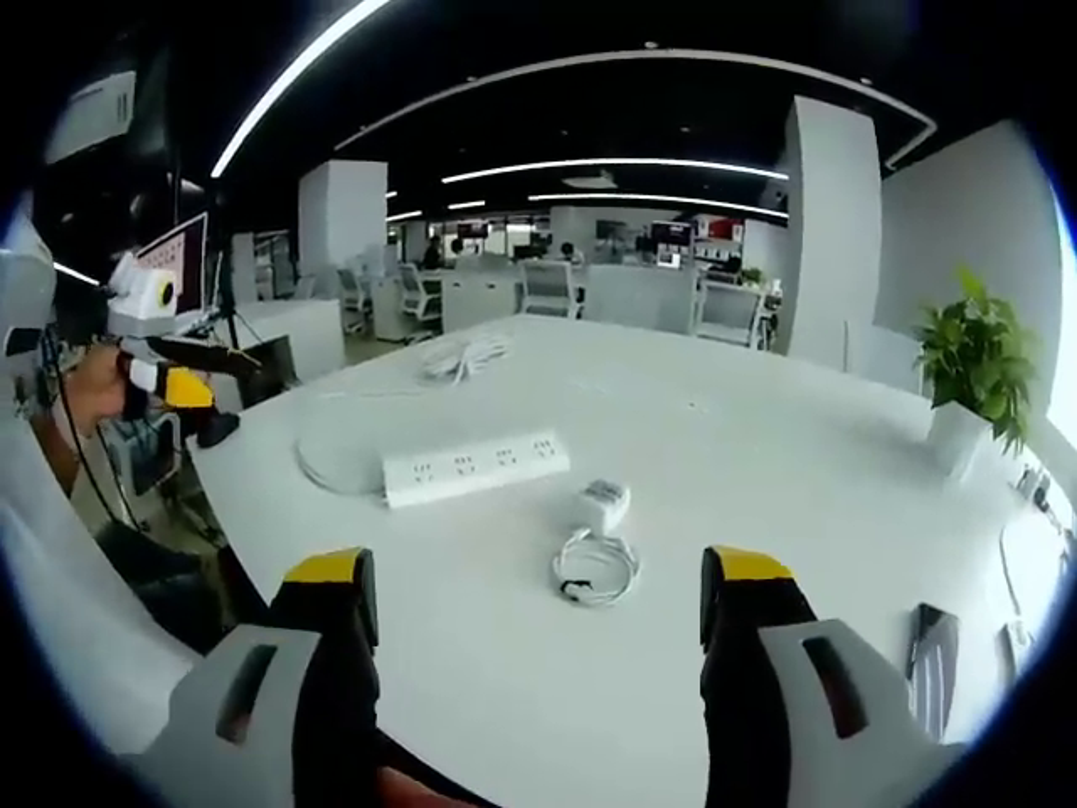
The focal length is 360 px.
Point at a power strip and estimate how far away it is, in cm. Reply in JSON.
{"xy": [492, 463], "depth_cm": 36.7}
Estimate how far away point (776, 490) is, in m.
0.346
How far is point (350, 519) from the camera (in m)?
0.307
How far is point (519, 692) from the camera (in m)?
0.168
